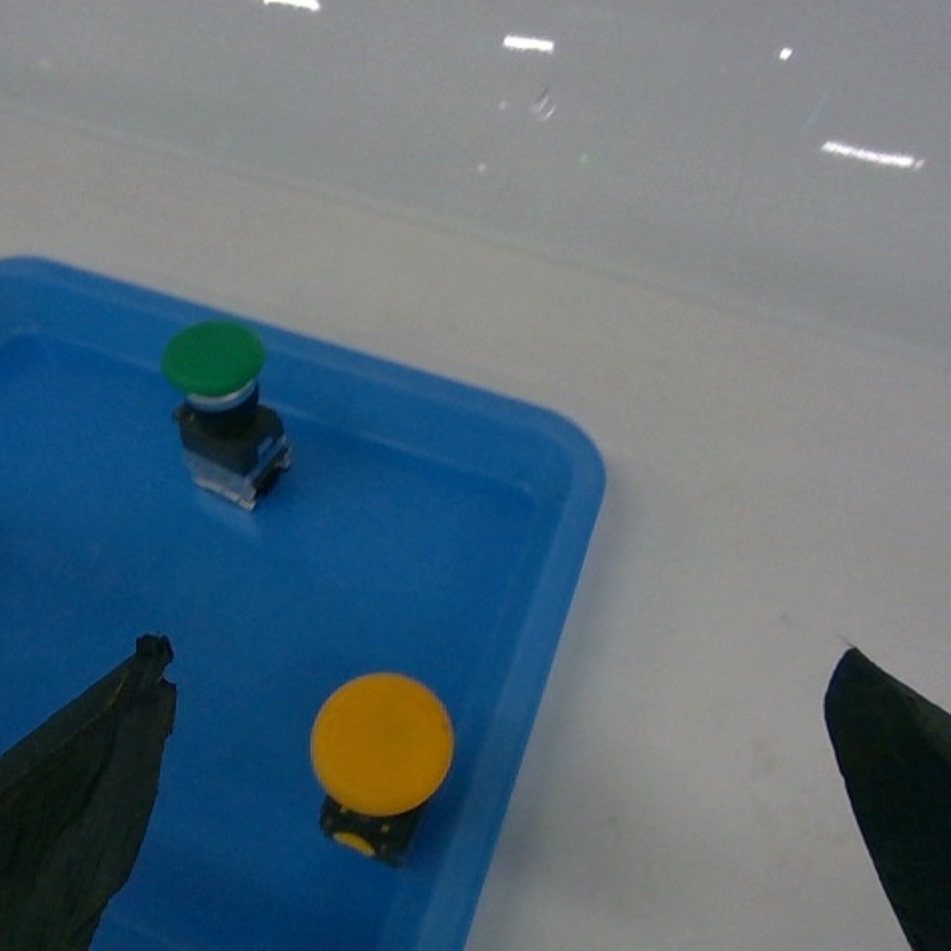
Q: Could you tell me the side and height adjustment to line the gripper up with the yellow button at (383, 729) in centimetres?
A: 2.2 cm to the left and 9.5 cm down
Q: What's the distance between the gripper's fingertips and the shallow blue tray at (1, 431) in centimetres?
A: 34.8 cm
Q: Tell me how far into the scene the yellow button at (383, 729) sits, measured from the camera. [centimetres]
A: 22.3 cm
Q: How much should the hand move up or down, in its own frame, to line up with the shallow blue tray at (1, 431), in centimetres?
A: 8.8 cm down
